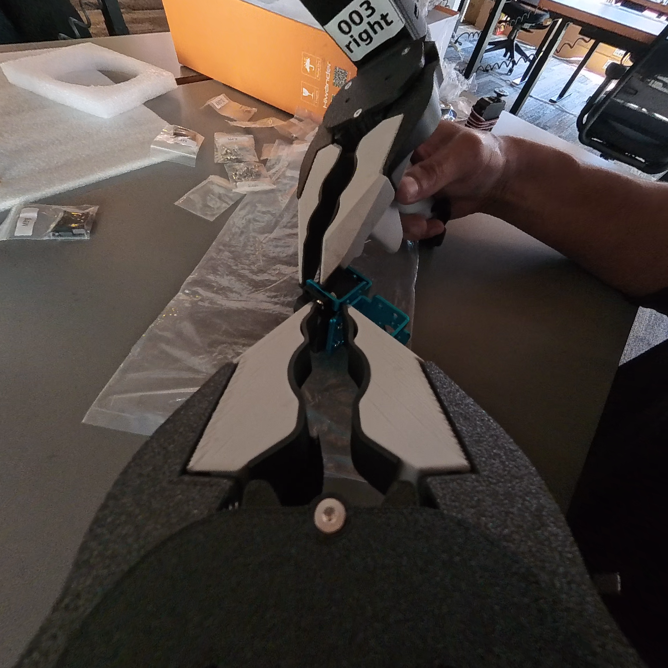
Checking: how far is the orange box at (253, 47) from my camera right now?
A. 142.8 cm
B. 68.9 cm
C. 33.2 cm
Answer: C. 33.2 cm
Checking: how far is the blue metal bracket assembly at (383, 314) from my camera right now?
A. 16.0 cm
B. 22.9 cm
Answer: A. 16.0 cm
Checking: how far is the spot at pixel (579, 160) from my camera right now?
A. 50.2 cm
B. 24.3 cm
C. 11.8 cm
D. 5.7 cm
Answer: B. 24.3 cm
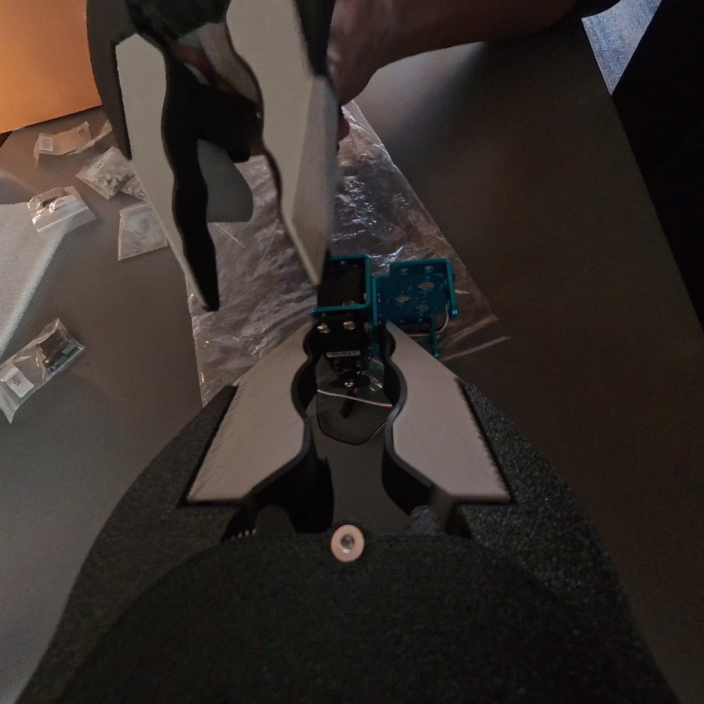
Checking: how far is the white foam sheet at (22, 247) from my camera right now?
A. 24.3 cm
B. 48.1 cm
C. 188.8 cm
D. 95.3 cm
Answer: A. 24.3 cm
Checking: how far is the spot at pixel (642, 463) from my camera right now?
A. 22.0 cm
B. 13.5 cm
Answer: B. 13.5 cm
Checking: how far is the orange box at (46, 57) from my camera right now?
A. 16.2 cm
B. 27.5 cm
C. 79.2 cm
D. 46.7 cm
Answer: B. 27.5 cm
